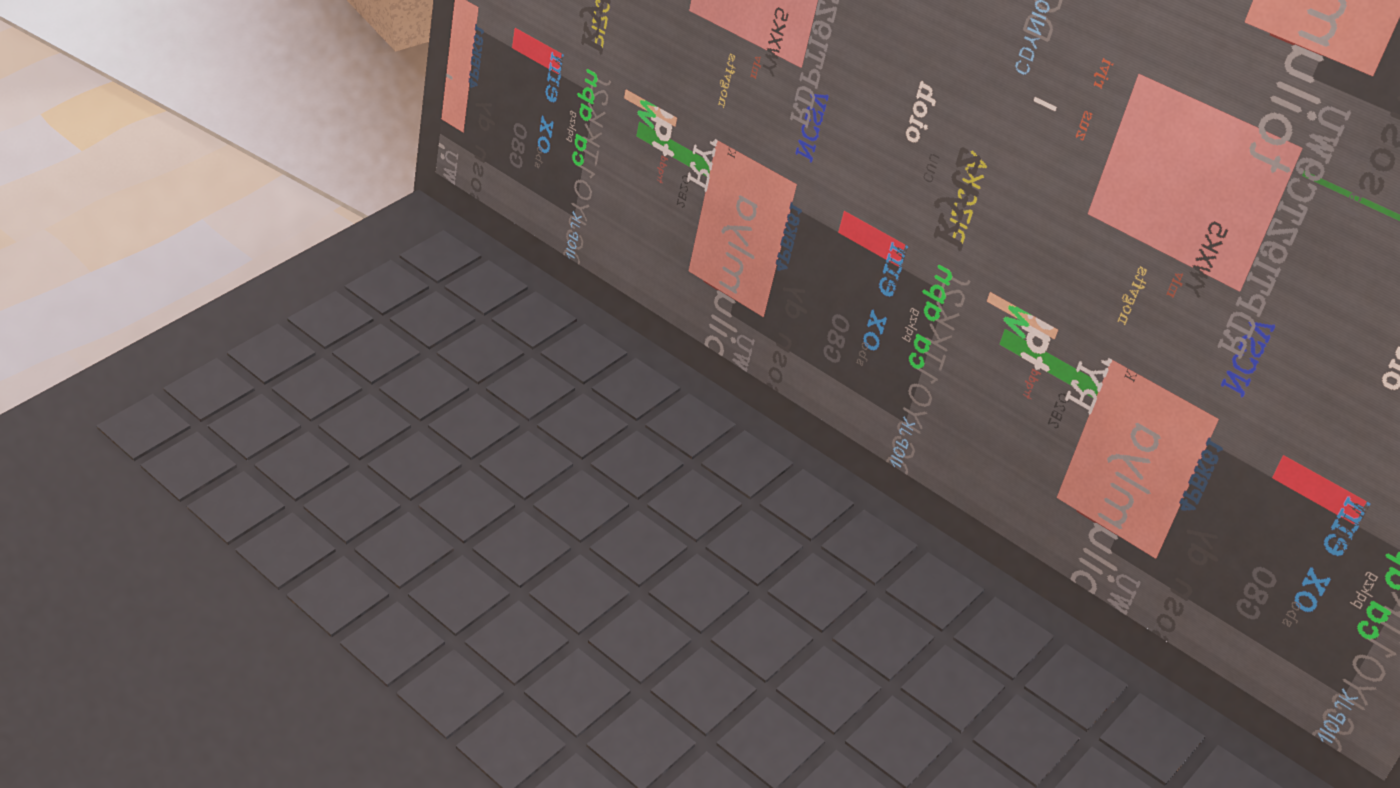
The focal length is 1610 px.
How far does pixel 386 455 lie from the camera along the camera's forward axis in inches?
15.40

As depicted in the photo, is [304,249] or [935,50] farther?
[304,249]

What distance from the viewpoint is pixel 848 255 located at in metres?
0.373

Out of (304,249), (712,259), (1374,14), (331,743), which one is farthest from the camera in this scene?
(304,249)

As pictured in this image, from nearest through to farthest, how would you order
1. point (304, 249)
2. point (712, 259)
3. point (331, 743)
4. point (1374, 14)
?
1. point (1374, 14)
2. point (331, 743)
3. point (712, 259)
4. point (304, 249)

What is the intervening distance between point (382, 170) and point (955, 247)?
21.4 centimetres

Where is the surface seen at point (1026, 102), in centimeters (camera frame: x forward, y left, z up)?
(33.0, -6.7, 6.0)

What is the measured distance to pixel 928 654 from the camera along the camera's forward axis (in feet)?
1.163

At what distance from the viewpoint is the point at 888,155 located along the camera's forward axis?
0.357m

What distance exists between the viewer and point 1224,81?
0.301m

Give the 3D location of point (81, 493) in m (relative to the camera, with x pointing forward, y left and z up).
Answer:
(0.380, 0.146, -0.023)

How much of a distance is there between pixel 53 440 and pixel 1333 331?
0.955 feet

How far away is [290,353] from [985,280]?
7.12 inches

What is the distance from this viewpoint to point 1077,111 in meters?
0.323

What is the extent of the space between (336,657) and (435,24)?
185 millimetres

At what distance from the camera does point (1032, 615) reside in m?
0.364

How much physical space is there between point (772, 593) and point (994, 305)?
8.1 centimetres

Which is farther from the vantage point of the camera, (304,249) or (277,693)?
(304,249)

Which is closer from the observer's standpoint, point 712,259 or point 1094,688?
point 1094,688

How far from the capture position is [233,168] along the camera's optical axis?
1.637ft

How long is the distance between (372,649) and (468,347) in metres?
0.099

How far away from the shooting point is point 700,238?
402mm

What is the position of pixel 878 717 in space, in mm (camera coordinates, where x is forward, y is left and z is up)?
(341, -38, -68)
